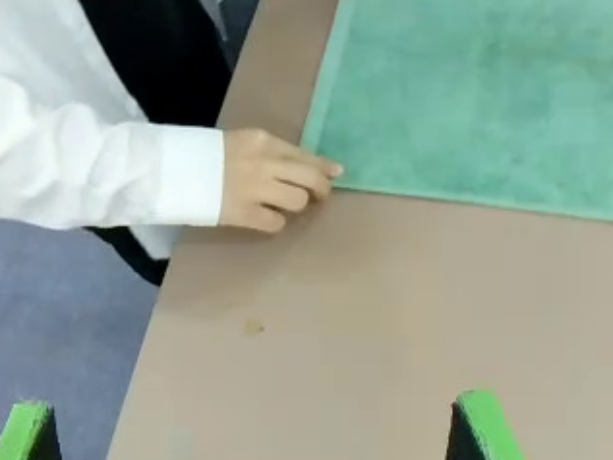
Taking the spot at (62,151) as the closer one, how much farther is the spot at (503,230) in meters?
Around 0.096 metres
the camera and the spot at (252,172) more than 0.4 metres apart? Return a boolean.
True
The spot at (352,360) and the spot at (525,0): how much farther off is the second one in meters?
Around 0.113 metres
Give the depth of the spot at (275,101) relative to the camera. [meters]
Around 0.723 metres
The spot at (209,445) closer than 0.45 metres to the lens? Return a boolean.
False
how far away is the spot at (252,172) from the spot at (209,445)
[meters]
Around 0.241 metres
